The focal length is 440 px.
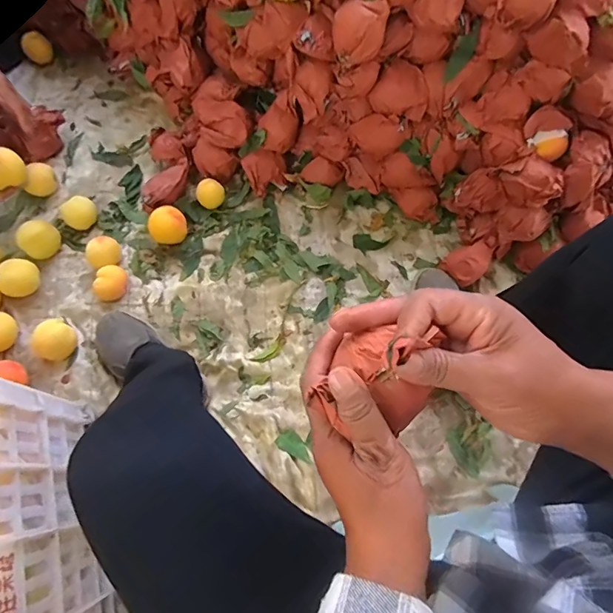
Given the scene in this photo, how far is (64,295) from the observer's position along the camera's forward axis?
840mm

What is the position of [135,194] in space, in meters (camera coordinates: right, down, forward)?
(-0.354, -0.232, 0.913)

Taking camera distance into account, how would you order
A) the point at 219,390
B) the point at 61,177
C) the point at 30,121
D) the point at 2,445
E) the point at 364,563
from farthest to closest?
1. the point at 61,177
2. the point at 30,121
3. the point at 219,390
4. the point at 2,445
5. the point at 364,563

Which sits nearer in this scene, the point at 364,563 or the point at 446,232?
the point at 364,563

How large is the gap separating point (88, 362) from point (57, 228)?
28.2 cm

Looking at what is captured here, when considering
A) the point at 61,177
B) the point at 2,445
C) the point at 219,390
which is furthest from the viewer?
the point at 61,177

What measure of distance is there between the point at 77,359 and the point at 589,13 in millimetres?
1005

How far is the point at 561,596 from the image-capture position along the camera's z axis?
0.816 ft

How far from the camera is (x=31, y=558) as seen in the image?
1.679 ft

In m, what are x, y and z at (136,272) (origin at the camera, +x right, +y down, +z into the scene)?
(-0.330, -0.065, 0.855)

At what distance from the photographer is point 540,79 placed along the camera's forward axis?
0.73m

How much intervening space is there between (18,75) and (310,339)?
91.8 centimetres

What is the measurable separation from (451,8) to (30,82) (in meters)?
0.92

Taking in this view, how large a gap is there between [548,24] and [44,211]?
0.95 m

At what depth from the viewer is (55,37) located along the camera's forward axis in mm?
1013

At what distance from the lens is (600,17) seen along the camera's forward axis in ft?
2.29

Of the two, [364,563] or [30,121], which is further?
[30,121]

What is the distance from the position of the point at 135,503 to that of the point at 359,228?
2.216 feet

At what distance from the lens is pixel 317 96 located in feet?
2.58

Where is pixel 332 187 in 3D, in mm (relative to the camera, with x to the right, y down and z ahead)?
(53, -247, 917)

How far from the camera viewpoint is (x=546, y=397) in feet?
0.77

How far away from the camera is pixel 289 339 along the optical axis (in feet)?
2.64

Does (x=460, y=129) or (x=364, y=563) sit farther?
(x=460, y=129)
